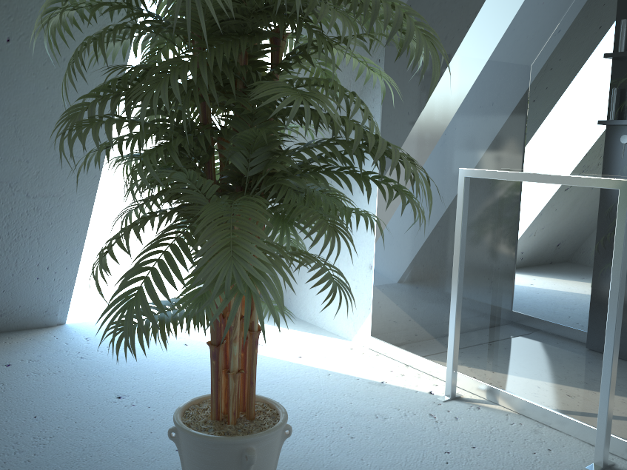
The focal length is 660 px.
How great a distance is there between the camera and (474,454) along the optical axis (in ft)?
6.72

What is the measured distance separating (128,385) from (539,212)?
1621mm

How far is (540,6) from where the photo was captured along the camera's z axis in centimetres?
221

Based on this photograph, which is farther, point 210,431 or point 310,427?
point 310,427

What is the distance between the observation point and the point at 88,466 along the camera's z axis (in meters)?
1.86

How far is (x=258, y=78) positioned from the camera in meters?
1.55

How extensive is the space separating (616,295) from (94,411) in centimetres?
170

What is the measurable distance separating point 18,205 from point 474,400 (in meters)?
1.92

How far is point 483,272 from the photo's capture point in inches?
97.4

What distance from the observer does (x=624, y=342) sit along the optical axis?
2.05 meters

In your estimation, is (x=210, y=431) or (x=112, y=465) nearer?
(x=210, y=431)

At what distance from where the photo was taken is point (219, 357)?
5.23ft

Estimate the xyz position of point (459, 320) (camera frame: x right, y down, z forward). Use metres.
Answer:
(0.54, 0.32, 2.44)

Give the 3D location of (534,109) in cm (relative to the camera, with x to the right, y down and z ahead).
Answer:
(75, -43, 225)

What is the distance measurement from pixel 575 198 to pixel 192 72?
1406 mm

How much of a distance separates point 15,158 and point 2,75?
1.20ft

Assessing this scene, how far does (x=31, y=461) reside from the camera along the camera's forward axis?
188 cm

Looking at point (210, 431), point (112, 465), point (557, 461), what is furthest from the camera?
point (557, 461)

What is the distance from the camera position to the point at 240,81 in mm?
1497

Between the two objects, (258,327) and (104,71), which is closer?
(258,327)

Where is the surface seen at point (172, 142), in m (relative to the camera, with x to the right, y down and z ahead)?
(-0.30, -0.20, 1.38)

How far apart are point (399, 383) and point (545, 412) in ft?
1.86

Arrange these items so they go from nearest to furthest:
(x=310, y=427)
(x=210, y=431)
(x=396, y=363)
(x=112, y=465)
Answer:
(x=210, y=431) < (x=112, y=465) < (x=310, y=427) < (x=396, y=363)
